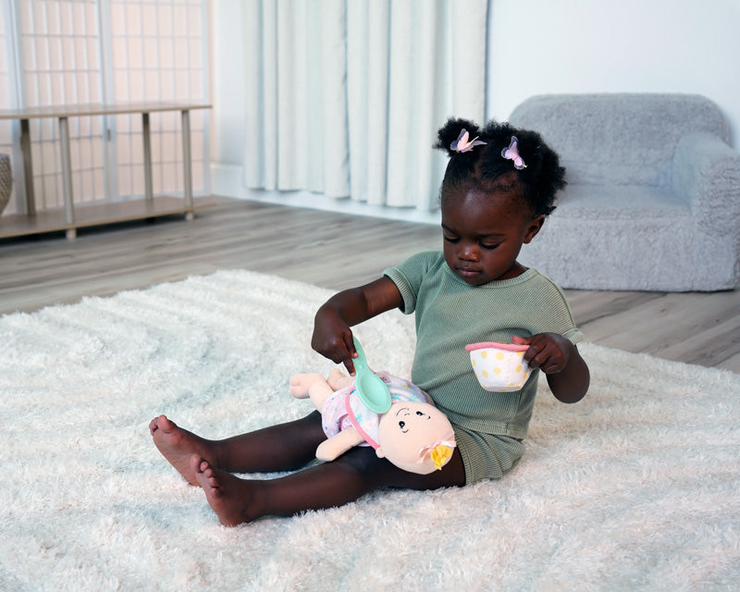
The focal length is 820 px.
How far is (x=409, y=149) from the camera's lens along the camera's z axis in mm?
3672

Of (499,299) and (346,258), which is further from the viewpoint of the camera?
(346,258)

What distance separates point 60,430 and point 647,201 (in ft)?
6.59

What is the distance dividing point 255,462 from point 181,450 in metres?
0.12

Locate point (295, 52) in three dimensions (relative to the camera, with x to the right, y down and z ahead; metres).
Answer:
(-0.36, -1.19, 4.02)

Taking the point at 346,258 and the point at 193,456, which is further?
the point at 346,258

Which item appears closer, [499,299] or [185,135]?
[499,299]

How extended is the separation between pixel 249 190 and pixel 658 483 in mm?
3444

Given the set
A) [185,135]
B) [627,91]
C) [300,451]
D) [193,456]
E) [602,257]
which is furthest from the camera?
[185,135]

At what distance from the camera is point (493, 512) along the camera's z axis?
120 cm

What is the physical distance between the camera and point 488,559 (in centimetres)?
107

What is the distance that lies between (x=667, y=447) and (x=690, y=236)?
1.35m

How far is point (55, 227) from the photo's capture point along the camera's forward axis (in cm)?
331

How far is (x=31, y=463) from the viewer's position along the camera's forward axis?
1.33m

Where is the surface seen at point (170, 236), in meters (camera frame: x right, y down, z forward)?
(-0.84, -0.25, 3.48)

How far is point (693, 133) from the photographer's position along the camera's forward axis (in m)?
2.88

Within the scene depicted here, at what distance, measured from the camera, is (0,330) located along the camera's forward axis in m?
2.11

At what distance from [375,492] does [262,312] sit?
109 cm

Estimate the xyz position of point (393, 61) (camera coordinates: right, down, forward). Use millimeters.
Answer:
(103, -1025, 3600)

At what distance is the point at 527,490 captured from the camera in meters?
1.27

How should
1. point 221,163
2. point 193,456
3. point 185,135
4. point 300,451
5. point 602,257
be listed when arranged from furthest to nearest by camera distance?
point 221,163
point 185,135
point 602,257
point 300,451
point 193,456

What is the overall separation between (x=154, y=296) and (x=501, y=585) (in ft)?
5.48

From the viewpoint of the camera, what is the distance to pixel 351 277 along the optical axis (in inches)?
110
